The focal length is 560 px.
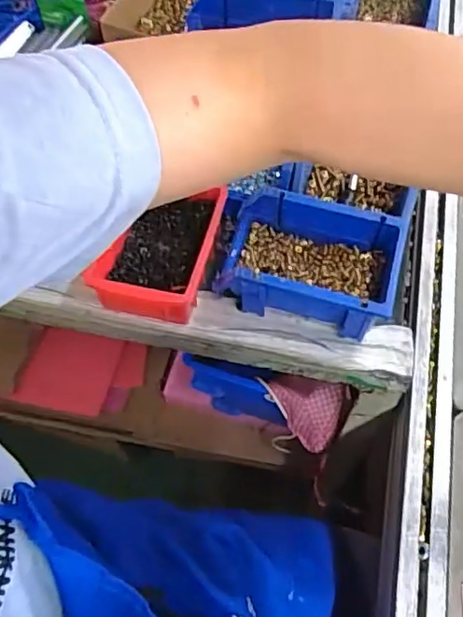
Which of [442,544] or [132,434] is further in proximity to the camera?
[132,434]

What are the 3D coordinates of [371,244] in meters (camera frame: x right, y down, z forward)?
(0.135, -0.062, 0.525)

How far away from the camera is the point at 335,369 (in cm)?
51.9

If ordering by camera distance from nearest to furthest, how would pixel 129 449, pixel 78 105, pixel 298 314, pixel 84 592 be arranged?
pixel 78 105, pixel 84 592, pixel 298 314, pixel 129 449

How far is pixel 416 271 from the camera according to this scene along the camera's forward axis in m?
0.58

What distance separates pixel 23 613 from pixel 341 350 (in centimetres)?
33.4

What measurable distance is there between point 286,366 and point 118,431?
1.387ft

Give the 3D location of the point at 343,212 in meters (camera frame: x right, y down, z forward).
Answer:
(0.105, -0.089, 0.505)

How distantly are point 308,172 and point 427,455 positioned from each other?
11.79 inches

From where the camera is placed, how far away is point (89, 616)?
289 mm

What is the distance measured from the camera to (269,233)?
21.75 inches

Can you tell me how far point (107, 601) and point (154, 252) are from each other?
344mm

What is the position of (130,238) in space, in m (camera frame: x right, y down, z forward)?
(-0.099, -0.070, 0.569)

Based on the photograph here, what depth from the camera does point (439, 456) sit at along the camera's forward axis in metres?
0.50

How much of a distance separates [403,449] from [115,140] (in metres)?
0.39

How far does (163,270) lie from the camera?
1.781 ft

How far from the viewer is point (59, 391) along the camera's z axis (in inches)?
35.92

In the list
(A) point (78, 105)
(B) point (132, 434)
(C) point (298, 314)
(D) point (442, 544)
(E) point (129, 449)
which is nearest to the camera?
(A) point (78, 105)

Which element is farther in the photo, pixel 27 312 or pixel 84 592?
pixel 27 312

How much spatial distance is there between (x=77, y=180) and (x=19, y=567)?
0.18m

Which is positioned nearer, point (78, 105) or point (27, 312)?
point (78, 105)

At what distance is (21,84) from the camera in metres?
0.21

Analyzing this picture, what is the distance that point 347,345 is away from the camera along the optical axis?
522 mm
